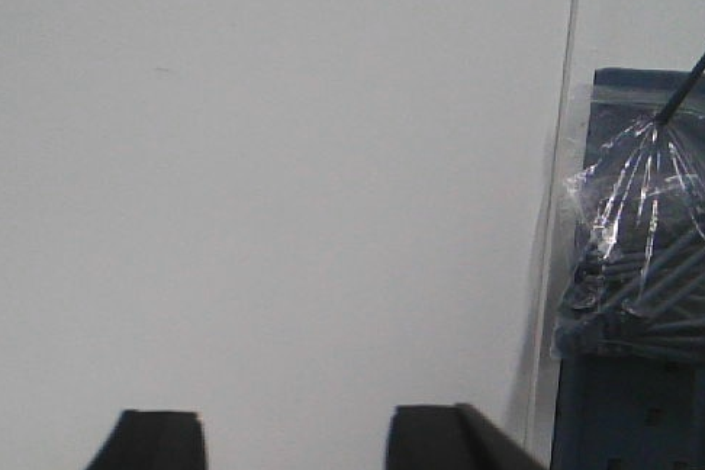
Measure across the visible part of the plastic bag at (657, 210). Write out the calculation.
Physical size: about 22.3 cm
Opposite edges: (646, 356), (664, 123)
Apparent size = sqrt((664 - 646)^2 + (356 - 123)^2) = 234 px
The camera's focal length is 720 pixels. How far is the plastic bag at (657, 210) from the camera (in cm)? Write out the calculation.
Distance from the camera = focal length * physical size / apparent size = 720 * 22.3 / 234 = 68.6 cm
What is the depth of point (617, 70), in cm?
70.9
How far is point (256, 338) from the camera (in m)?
0.76
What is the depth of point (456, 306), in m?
0.76
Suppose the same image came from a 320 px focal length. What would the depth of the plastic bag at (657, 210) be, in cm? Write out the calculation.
Distance from the camera = focal length * physical size / apparent size = 320 * 22.3 / 234 = 30.5 cm
